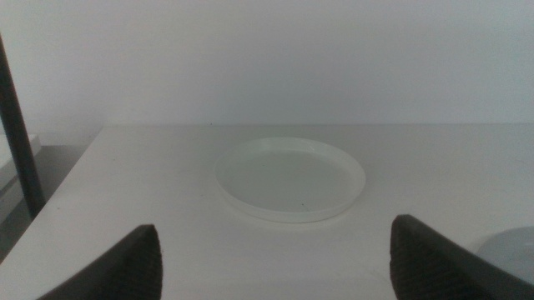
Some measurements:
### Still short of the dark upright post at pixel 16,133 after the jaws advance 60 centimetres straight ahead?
no

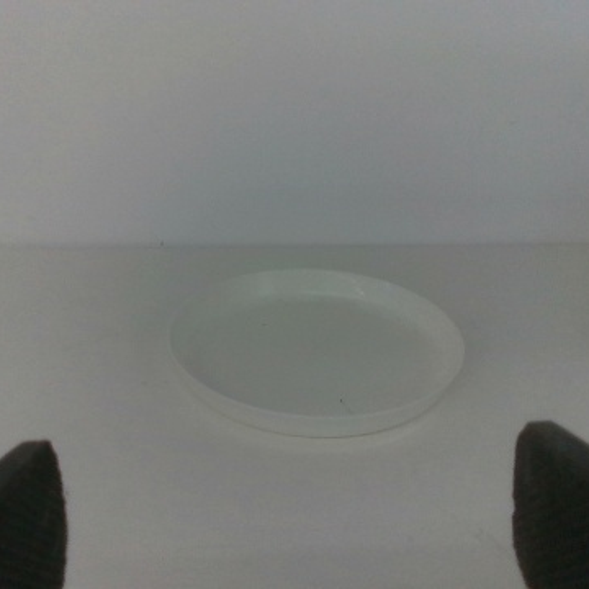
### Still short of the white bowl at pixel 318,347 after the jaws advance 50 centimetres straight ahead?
no

